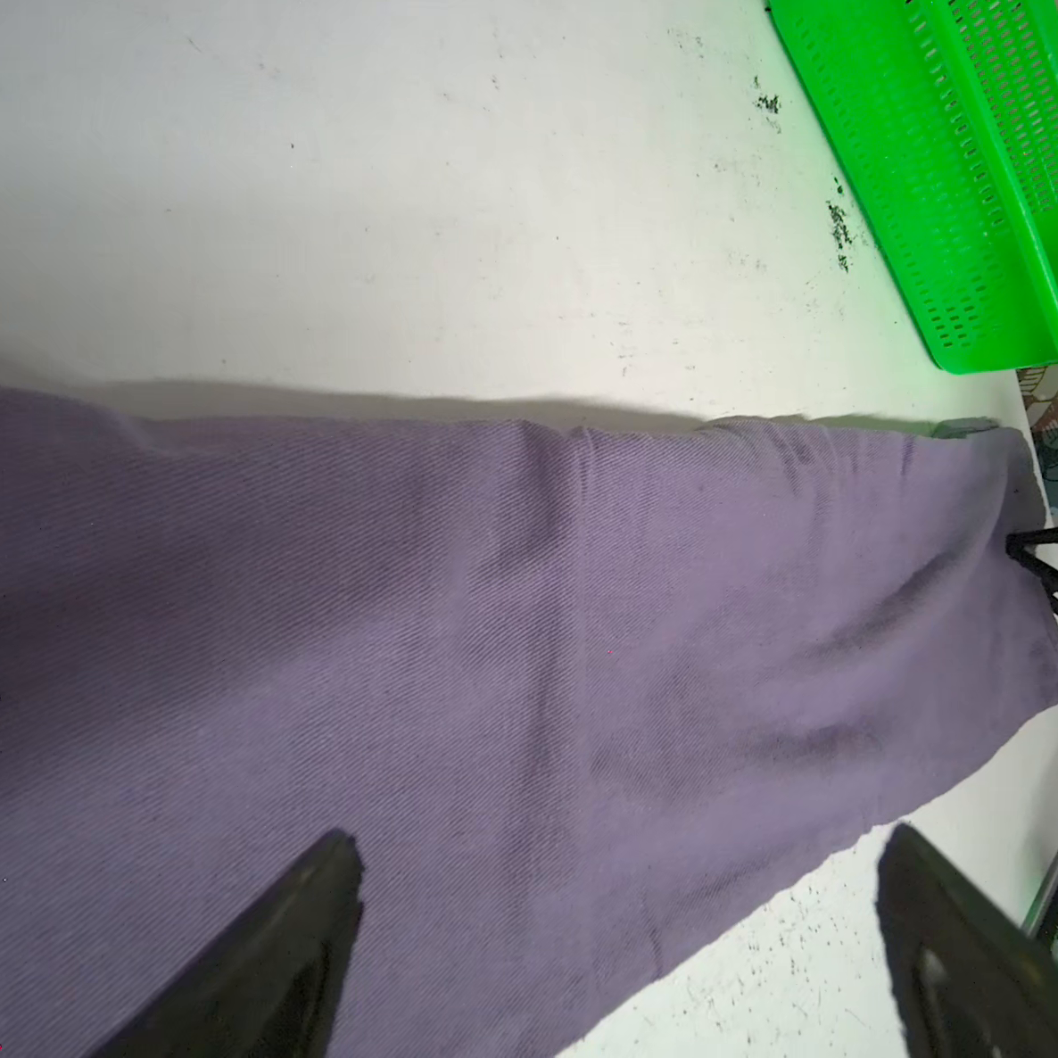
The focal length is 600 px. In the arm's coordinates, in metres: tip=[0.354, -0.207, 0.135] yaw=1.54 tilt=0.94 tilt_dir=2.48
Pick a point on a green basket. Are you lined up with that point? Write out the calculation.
Green basket: pixel (937, 74)
Where the gripper would land if lowered vertically: (401, 775)
Error right in the picture ≈ 0.261 m
Error up in the picture ≈ 0.342 m
Picture right, in the arm's axes = (cos(yaw), sin(yaw)) = (cos(1.54), sin(1.54)) = (0.031, 1.000)
Picture up, in the arm's axes = (-sin(yaw), cos(yaw)) = (-1.000, 0.031)
Move = error right × picture right + error up × picture up = 0.261 × (0.031, 1.000) + 0.342 × (-1.000, 0.031) = (-0.334, 0.272) m
Target = tip + move = (0.354, -0.207) + (-0.334, 0.272) = (0.020, 0.065) m
Length of the move = √((-0.334)² + 0.272²) = 0.431 m
Lined up (within 0.02 m)? 0.431 ≥ 0.02, so no
